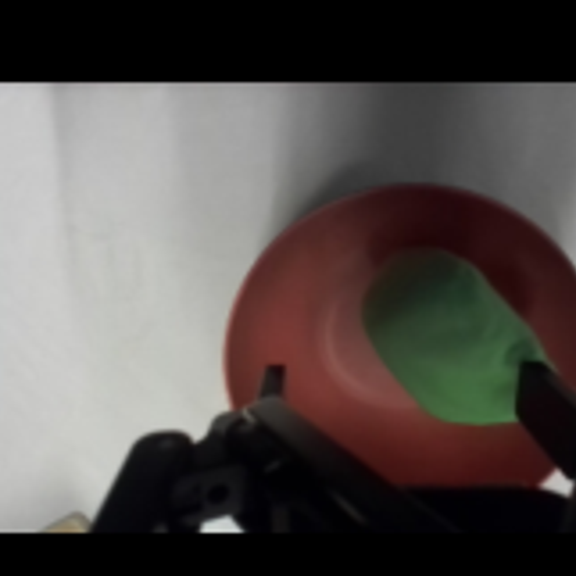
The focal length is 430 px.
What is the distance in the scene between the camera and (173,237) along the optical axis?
0.26 metres

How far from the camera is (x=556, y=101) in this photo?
221mm

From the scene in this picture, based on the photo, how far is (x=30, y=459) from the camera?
0.31m

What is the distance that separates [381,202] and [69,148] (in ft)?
0.60

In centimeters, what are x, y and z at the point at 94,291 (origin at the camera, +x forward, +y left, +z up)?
(27.7, 11.9, -0.3)

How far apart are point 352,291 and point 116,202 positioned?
0.486 feet

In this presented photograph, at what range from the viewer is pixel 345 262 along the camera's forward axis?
243 millimetres

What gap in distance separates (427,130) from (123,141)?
0.17 metres

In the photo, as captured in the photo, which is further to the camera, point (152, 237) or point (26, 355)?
point (26, 355)

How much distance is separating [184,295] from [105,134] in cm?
10.1

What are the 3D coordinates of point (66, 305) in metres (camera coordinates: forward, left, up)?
(0.282, 0.139, -0.012)

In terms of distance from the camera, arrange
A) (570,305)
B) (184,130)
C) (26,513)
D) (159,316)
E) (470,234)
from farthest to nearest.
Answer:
(26,513) → (159,316) → (184,130) → (470,234) → (570,305)

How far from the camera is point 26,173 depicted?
10.63 inches

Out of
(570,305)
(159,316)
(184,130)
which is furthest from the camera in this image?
(159,316)

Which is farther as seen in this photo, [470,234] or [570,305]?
[470,234]

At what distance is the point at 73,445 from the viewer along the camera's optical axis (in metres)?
0.30

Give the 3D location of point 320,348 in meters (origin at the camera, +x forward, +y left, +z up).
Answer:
(0.257, -0.020, -0.037)

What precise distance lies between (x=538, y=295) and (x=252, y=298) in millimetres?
141

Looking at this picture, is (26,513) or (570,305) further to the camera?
(26,513)

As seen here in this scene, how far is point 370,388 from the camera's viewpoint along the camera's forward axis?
259mm

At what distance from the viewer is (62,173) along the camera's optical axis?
0.27 m

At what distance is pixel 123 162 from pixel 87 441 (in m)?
0.19

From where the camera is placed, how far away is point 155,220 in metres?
0.26
